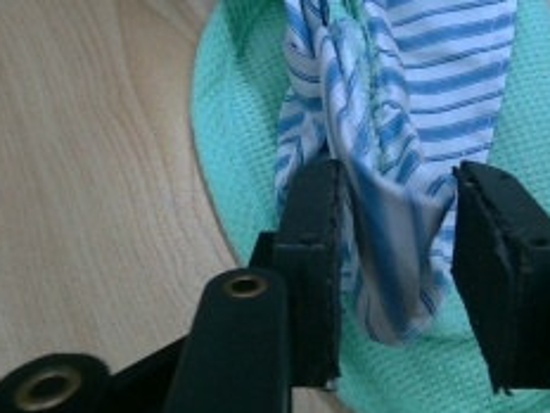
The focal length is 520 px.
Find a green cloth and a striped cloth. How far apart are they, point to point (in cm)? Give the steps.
Green cloth: pixel (416, 388), depth ≈ 12.8 cm
Striped cloth: pixel (361, 27), depth ≈ 12.7 cm
Difference across the image ≈ 9.0 cm
Depth difference = 12.8 − 12.7 = 0.1 cm
Straight-line distance = √(difference across the image² + depth difference²) = √(9.0² + 0.1²) = 9.0 cm
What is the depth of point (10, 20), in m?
0.158
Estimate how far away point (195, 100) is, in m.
0.152
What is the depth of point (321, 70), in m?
0.115
